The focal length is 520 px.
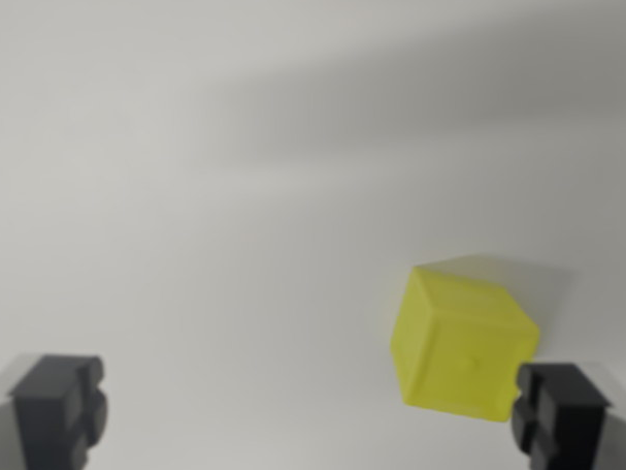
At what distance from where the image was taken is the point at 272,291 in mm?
302

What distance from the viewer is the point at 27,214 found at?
29.0 centimetres

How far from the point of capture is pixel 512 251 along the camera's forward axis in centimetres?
29.1

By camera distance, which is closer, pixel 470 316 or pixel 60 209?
pixel 470 316

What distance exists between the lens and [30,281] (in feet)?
0.992

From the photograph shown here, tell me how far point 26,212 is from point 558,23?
293mm

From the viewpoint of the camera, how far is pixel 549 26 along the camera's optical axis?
0.255 metres

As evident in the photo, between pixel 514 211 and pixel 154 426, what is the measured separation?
0.828 ft

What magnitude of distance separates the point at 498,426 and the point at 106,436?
0.246 m

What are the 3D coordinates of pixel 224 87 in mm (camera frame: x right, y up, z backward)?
(-45, 75, -267)

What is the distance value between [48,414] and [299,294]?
0.216 metres

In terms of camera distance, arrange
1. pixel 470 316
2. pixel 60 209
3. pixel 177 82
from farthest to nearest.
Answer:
pixel 60 209, pixel 177 82, pixel 470 316

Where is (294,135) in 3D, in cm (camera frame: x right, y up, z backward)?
(-1.0, 5.2, -27.4)

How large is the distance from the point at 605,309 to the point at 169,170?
257 millimetres

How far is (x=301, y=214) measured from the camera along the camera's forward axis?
28.7cm

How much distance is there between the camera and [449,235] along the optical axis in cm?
28.9

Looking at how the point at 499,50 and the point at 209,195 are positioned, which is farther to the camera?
the point at 209,195

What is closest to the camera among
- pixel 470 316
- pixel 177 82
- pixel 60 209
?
pixel 470 316

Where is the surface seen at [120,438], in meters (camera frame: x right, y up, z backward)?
(-0.122, -0.129, -0.334)

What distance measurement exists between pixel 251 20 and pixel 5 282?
0.203 m

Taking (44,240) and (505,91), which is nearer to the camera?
(505,91)

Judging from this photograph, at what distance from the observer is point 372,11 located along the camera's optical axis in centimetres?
25.5

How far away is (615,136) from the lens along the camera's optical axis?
0.271 meters
